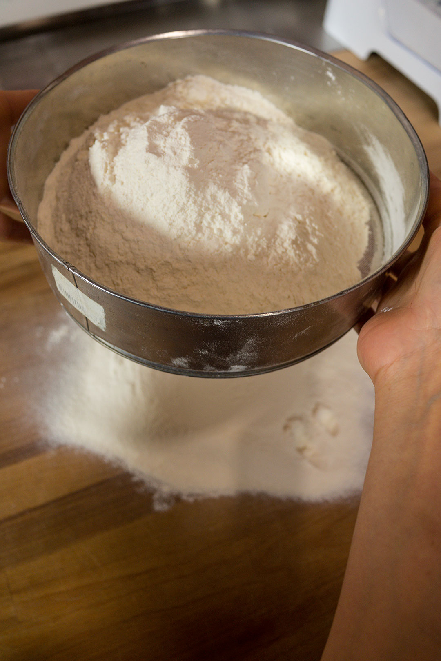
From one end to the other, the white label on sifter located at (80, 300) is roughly 34 millimeters.
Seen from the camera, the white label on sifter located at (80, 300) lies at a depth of 323 millimeters.
